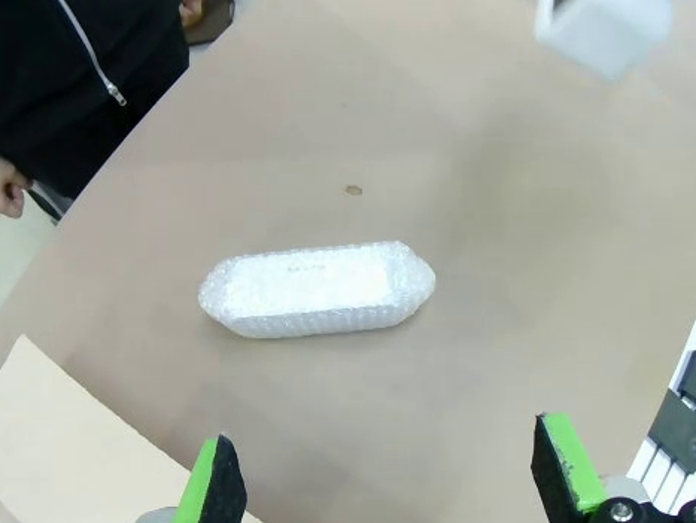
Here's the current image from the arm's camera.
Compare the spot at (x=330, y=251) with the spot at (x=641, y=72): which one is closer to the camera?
spot at (x=330, y=251)
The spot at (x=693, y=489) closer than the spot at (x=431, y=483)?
No.
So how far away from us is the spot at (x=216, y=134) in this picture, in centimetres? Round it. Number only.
53
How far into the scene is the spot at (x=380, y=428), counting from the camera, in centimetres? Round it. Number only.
44
